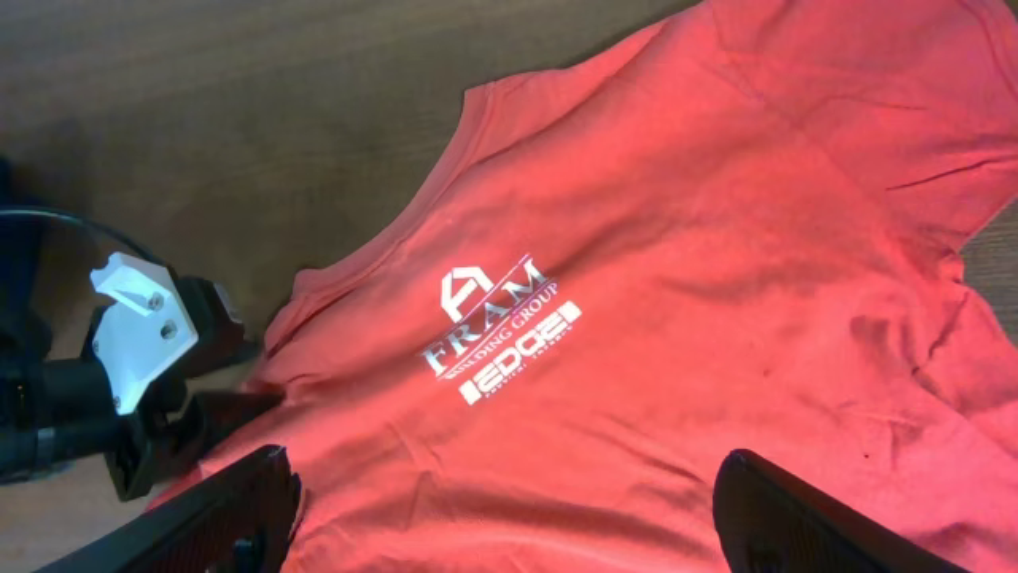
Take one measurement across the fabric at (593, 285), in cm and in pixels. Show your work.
Physical size ≈ 44.3 cm
Opposite edges: (295, 285), (964, 285)
Apparent size = 964 - 295 = 669 px
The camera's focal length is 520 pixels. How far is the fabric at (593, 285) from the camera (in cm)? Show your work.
Distance = focal length · physical size / apparent size = 520 · 44.3 / 669 = 34.4 cm
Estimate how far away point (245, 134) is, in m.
0.43
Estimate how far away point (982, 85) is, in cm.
31.0
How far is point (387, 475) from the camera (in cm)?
36.2
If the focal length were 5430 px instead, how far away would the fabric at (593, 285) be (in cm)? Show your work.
Distance = focal length · physical size / apparent size = 5430 · 44.3 / 669 = 359.6 cm
